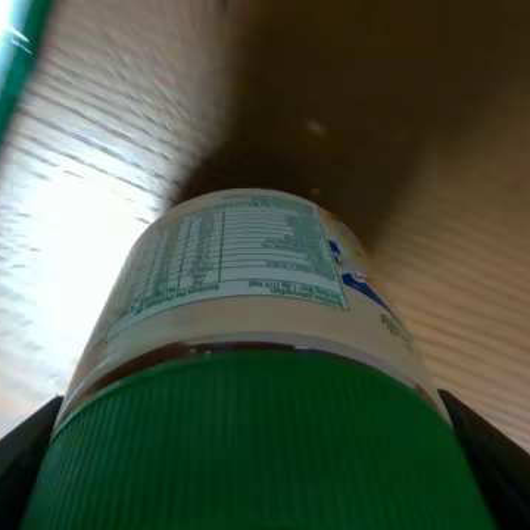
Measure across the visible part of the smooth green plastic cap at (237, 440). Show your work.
Physical size ≈ 5.6 cm
Edge pixels: (53, 440), (457, 440)
Apparent size = 457 - 53 = 404 px
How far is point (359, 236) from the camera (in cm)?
14.2
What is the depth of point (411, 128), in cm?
12.8
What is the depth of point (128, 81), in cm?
12.1
